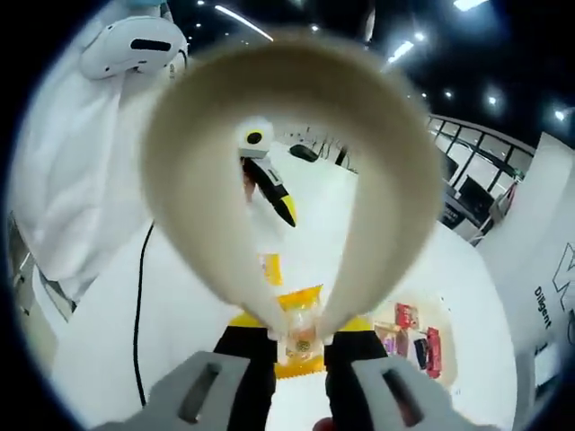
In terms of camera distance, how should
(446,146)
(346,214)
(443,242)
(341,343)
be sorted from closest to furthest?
(341,343) → (346,214) → (443,242) → (446,146)

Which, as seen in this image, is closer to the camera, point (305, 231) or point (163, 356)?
point (163, 356)

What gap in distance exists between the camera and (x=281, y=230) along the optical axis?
1.041 ft

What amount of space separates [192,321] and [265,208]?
0.764 ft

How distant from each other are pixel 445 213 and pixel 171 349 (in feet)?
8.086

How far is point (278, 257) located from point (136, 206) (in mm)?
257

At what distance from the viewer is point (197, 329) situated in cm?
15.8

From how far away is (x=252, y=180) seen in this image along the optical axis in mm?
316

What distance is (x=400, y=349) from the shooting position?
0.184 meters

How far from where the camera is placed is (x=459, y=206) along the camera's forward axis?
160.0 centimetres

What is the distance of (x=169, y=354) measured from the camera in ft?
0.403

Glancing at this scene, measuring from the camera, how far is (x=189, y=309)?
0.557 feet

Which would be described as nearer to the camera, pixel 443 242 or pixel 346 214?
pixel 346 214

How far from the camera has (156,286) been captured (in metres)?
0.169

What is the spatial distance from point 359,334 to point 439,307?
0.380 metres

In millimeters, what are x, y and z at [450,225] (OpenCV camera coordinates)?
(1846, 29, 1734)

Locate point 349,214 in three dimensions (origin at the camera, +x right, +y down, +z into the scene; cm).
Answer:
(12.1, -2.2, 43.3)

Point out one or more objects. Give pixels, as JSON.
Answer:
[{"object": "tray", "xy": [448, 354]}, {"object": "packet", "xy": [302, 334]}]
